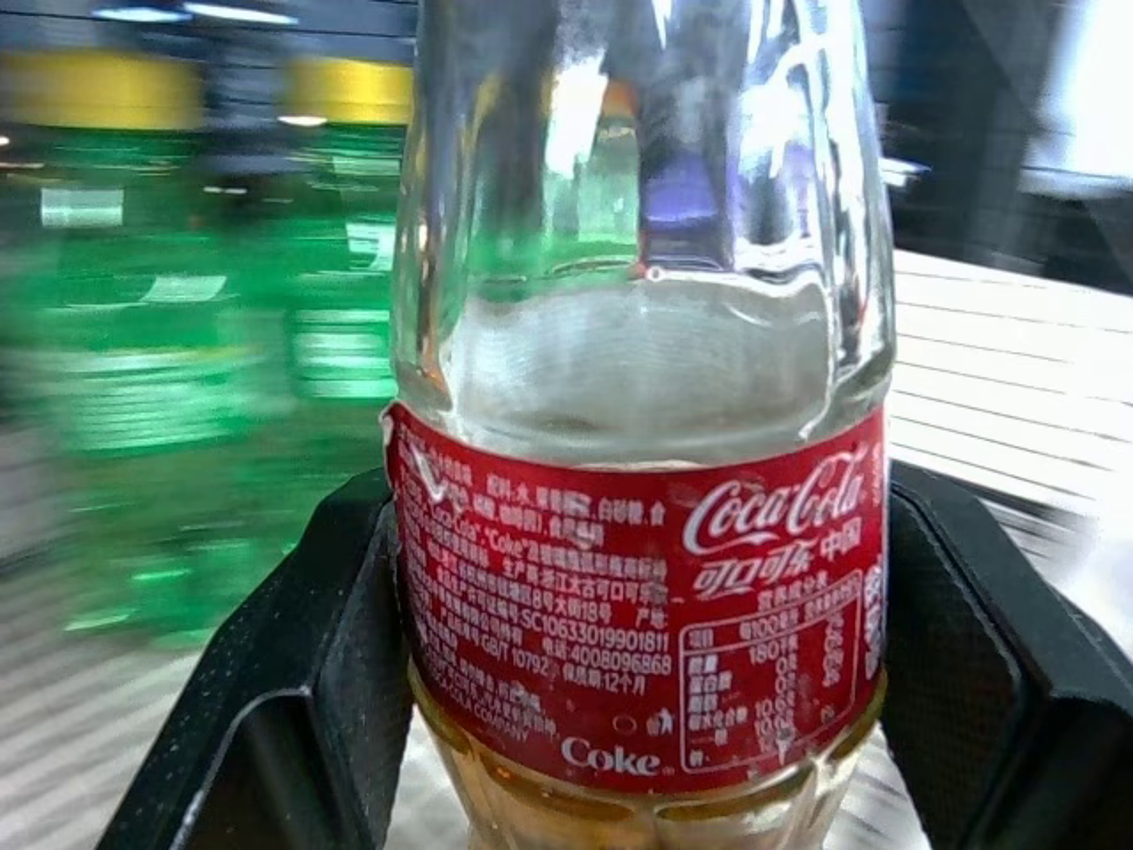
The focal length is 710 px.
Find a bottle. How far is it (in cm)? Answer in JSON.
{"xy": [639, 532], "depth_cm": 5.7}
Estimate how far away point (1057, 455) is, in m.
0.326
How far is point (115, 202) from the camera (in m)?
0.165
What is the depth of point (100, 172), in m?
0.162
